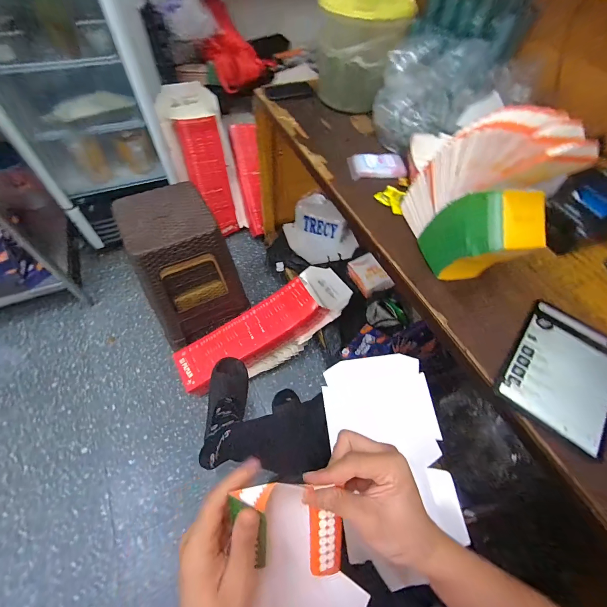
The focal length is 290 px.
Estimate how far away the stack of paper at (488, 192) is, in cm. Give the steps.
Edge pixels: (405, 221), (598, 143)
Physical span ~ 37.9 cm
Span in the image = sqrt((598 - 405)**2 + (221 - 143)**2) = 208 px
Distance = focal length * physical span / span in the image = 290 * 37.9 / 208 = 52.8 cm
